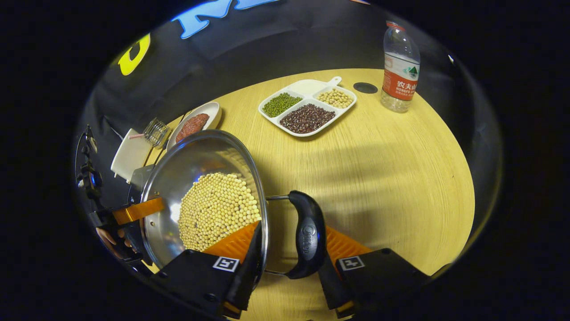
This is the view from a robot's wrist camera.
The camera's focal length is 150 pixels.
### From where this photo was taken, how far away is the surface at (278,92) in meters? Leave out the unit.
0.281

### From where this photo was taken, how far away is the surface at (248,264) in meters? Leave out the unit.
0.065

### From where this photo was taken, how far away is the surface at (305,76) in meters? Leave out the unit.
0.340

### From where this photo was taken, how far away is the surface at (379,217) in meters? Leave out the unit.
0.120

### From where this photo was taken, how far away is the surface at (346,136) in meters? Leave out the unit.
0.188

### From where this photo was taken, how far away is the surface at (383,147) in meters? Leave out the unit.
0.161

